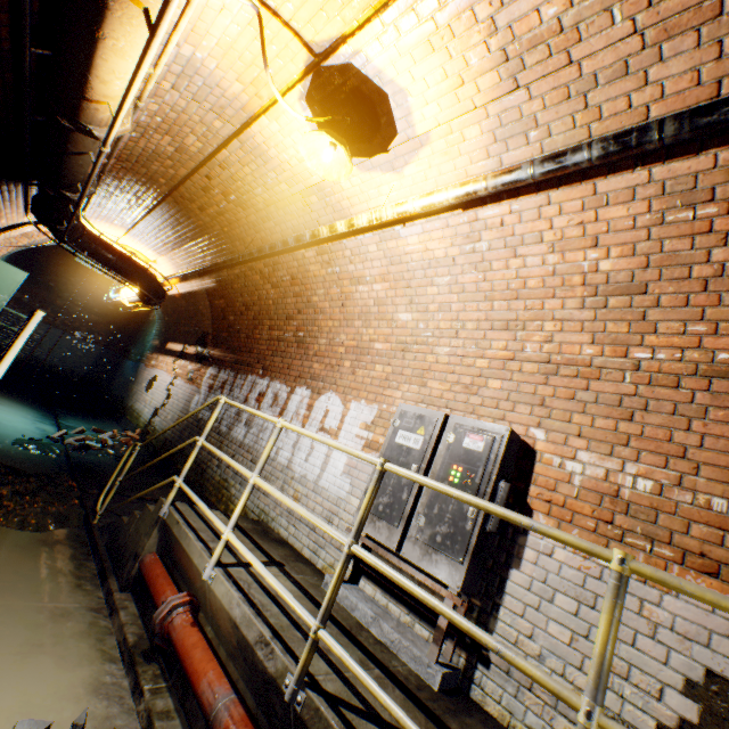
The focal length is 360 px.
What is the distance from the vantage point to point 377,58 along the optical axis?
8.46 feet

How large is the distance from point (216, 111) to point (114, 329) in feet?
49.4

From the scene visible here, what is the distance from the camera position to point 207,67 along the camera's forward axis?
10.4 feet

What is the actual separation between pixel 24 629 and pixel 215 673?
1685 mm

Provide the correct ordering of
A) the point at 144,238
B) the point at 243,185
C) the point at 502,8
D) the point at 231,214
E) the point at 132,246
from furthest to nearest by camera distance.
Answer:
the point at 132,246, the point at 144,238, the point at 231,214, the point at 243,185, the point at 502,8

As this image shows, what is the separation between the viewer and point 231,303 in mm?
7805

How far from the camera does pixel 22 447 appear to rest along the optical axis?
6738mm

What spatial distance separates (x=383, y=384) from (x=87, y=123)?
3534 mm

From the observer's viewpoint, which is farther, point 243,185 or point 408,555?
point 243,185

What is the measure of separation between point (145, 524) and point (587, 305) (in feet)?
15.7

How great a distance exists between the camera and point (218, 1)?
253cm

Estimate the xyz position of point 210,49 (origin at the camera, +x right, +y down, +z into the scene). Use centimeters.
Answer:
(-126, -256, 296)

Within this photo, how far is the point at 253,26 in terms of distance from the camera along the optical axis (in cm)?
271

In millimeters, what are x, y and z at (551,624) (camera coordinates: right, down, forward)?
(1285, 1785, 2500)

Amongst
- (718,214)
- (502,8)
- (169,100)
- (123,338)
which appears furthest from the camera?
(123,338)

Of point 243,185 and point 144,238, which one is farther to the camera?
point 144,238

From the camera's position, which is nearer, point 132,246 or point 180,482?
point 180,482

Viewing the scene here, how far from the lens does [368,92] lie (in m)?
2.84

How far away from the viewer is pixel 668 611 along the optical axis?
7.16 ft

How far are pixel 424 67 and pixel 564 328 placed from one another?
2211 millimetres

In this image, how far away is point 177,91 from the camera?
3.52 meters

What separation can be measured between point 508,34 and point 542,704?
4152 millimetres

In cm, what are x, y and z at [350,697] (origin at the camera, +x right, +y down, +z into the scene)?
(-8, 184, 201)
